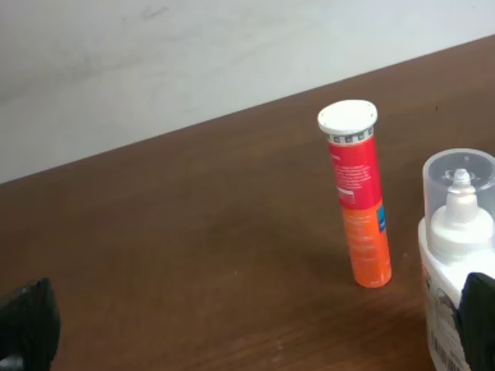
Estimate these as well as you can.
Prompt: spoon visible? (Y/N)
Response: N

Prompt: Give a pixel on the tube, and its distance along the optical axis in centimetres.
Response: (354, 192), 25.4 centimetres

